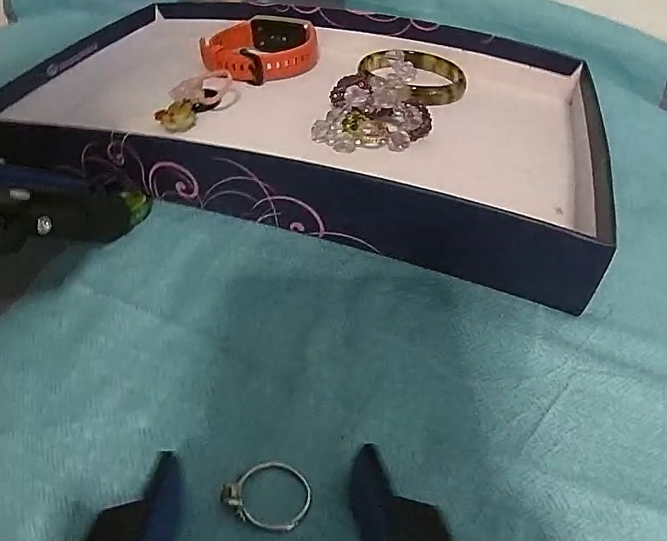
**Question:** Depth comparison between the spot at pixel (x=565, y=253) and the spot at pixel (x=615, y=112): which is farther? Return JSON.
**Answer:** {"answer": "spot at pixel (x=615, y=112)"}

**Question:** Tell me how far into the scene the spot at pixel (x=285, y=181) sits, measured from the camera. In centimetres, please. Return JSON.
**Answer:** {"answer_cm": 17.5}

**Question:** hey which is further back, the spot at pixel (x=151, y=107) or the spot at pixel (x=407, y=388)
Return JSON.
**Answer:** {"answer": "spot at pixel (x=151, y=107)"}

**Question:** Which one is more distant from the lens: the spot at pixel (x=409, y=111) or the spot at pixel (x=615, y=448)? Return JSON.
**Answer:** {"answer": "spot at pixel (x=409, y=111)"}

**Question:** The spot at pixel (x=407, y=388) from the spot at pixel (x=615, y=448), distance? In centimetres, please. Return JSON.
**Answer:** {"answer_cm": 6.6}

